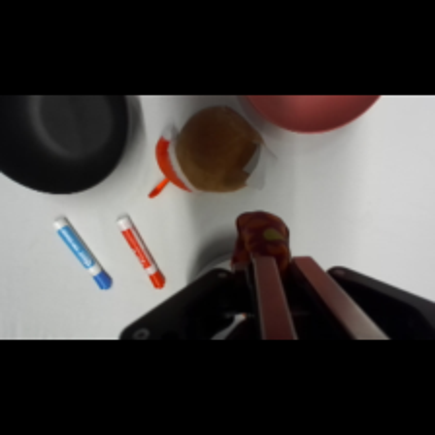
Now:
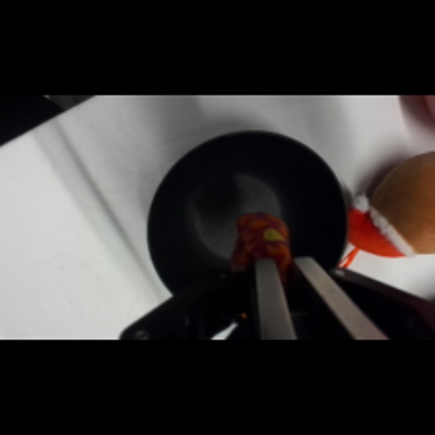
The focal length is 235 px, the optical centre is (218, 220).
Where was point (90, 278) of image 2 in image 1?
out of view
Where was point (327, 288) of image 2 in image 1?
on the gripper
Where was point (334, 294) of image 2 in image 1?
on the gripper
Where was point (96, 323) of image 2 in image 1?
out of view
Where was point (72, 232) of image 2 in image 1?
out of view
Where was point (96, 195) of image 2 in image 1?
out of view
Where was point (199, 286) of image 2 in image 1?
on the gripper
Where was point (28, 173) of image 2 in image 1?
out of view
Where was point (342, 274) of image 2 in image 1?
on the gripper
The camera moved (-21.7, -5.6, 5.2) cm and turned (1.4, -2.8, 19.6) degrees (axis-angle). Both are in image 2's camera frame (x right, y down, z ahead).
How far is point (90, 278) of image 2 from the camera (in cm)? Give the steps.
Match in image 1: out of view, so can't triangulate
Depth ~ 26.5 cm
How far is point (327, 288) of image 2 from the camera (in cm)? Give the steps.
Match in image 1: it moves with the camera, so can't triangulate
Depth ~ 8.9 cm
